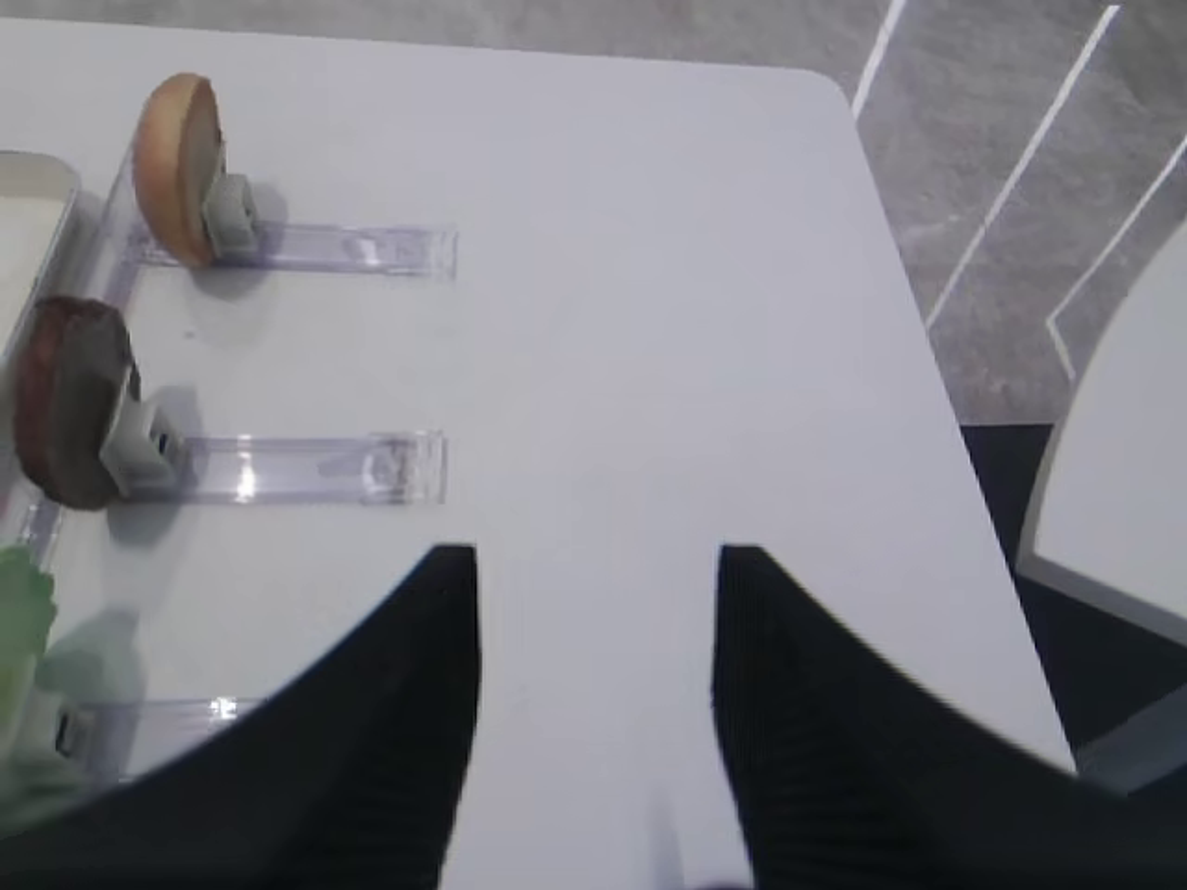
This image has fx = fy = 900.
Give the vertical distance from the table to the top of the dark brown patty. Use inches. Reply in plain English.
The top of the dark brown patty is 3.7 inches above the table.

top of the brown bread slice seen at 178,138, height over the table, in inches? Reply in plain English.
The top of the brown bread slice seen at 178,138 is 3.7 inches above the table.

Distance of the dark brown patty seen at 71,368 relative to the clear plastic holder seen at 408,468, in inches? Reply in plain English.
Taking depth into account, the clear plastic holder seen at 408,468 and the dark brown patty seen at 71,368 are 5.8 inches apart.

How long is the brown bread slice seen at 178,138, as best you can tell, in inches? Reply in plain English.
From one end to the other, the brown bread slice seen at 178,138 is roughly 3.4 inches.

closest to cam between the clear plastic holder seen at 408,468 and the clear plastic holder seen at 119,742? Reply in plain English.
From the camera's viewpoint, the closer of the clear plastic holder seen at 408,468 and the clear plastic holder seen at 119,742 is the clear plastic holder seen at 119,742.

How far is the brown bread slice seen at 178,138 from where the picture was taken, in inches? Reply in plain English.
The photo places the brown bread slice seen at 178,138 at a depth of 16.6 inches.

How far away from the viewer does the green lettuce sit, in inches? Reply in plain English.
In this image, the depth of the green lettuce is roughly 12.9 inches.

